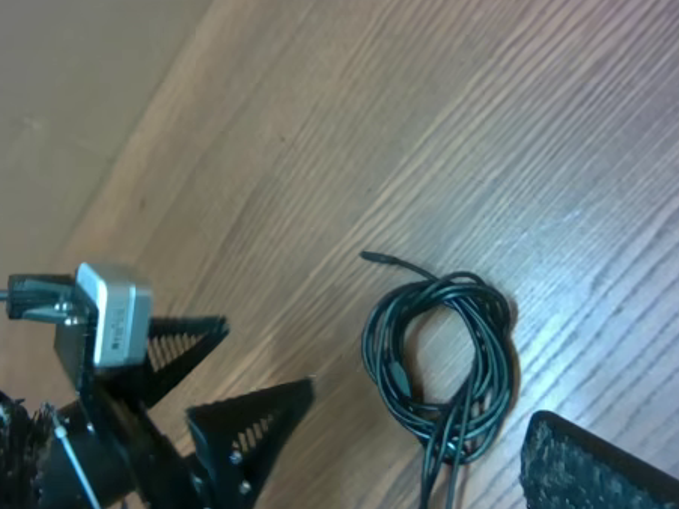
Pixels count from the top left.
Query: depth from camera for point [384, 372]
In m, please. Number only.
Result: 0.364
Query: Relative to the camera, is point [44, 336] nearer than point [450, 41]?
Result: Nope.
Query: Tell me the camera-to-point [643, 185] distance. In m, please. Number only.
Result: 0.319
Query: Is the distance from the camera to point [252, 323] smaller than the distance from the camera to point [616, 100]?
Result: Nope.
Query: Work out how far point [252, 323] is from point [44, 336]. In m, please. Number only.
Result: 0.407
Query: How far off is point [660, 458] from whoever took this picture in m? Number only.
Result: 0.289
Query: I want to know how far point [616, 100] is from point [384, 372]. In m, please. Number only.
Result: 0.239
